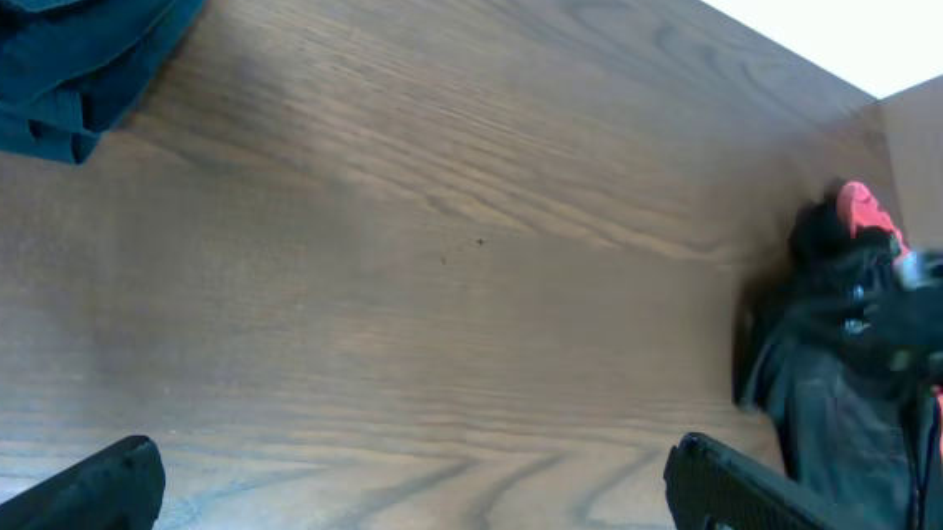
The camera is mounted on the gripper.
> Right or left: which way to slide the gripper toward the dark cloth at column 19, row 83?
Left.
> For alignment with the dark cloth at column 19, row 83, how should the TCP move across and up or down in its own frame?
Left by 17.3 cm / up by 4.4 cm.
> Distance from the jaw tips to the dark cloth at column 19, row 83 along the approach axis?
17.2 cm.
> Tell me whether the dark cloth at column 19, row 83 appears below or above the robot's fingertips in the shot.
Above.
